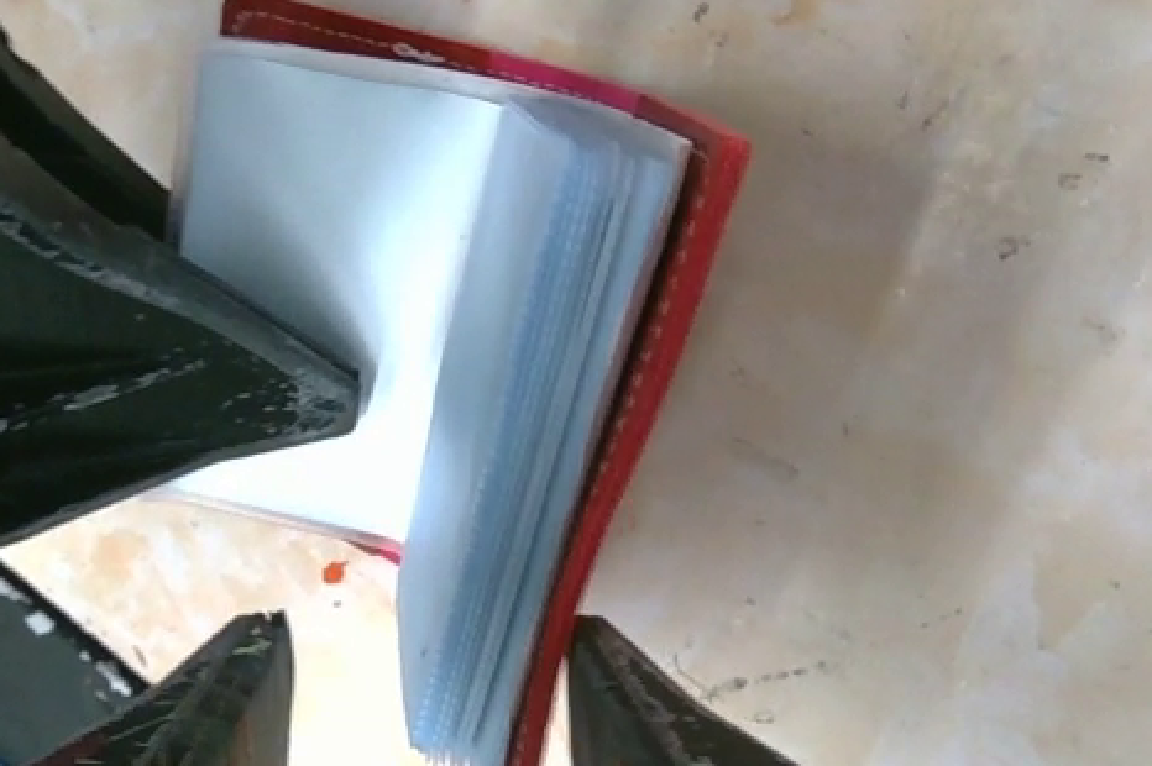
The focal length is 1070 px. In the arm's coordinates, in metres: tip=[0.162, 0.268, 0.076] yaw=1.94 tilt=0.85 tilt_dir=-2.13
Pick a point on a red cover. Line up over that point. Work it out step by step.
Red cover: at (374, 35)
Spot straight below the gripper: (433, 628)
Gap right in the image ≈ -0.052 m
Gap up in the image ≈ 0.092 m
Image right, in the arm's axes = (cos(yaw), sin(yaw)) = (cos(1.94), sin(1.94)) = (-0.361, 0.933)
Image up, in the arm's axes = (-sin(yaw), cos(yaw)) = (-0.933, -0.361)
Move = gap right × image right + gap up × image up = -0.052 × (-0.361, 0.933) + 0.092 × (-0.933, -0.361) = (-0.067, -0.082) m
Target = tip + move = (0.162, 0.268) + (-0.067, -0.082) = (0.095, 0.186) m
Distance to move = √((-0.067)² + (-0.082)²) = 0.106 m
Lined up to begin with (within 0.02 m)? 0.106 ≥ 0.02, so no
